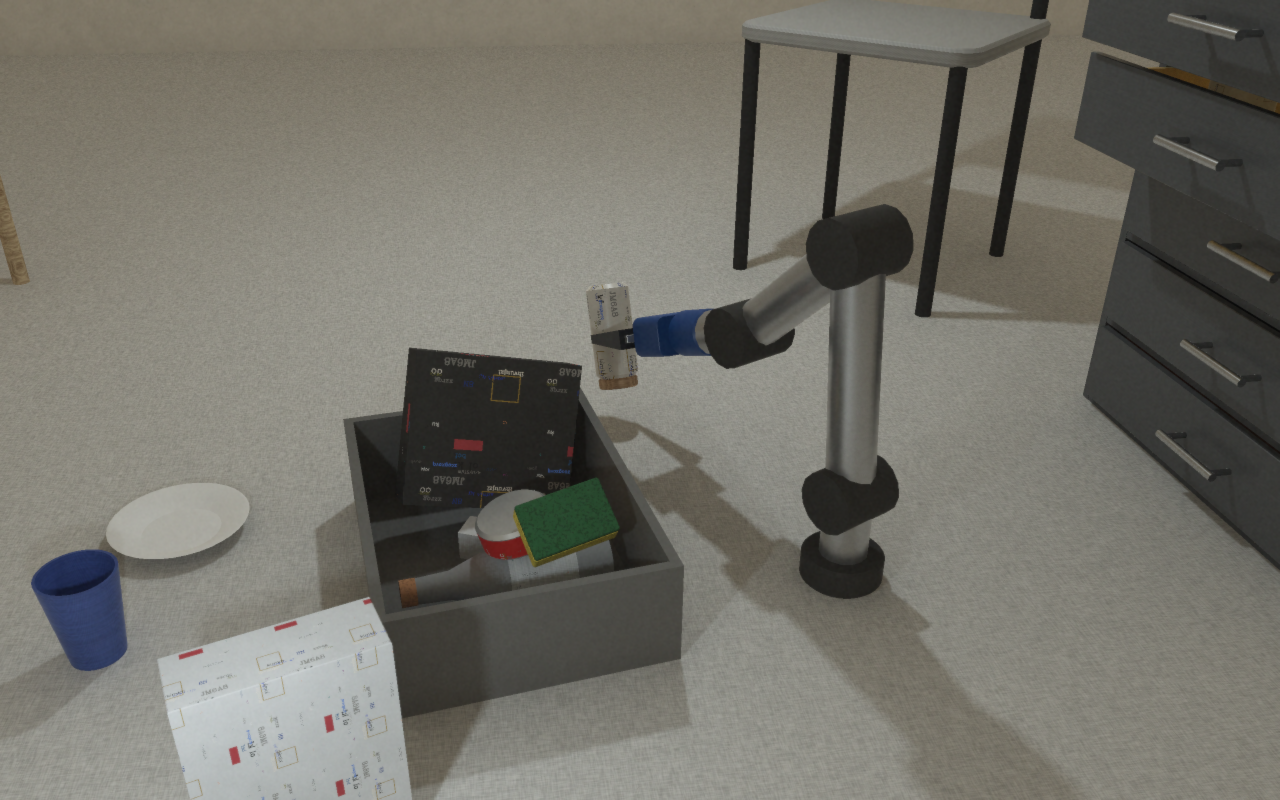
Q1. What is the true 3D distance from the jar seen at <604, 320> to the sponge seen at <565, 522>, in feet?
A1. 1.5 feet

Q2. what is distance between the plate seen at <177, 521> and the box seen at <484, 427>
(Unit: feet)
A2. 1.3 feet

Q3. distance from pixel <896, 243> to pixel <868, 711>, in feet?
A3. 1.5 feet

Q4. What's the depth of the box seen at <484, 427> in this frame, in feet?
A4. 4.1 feet

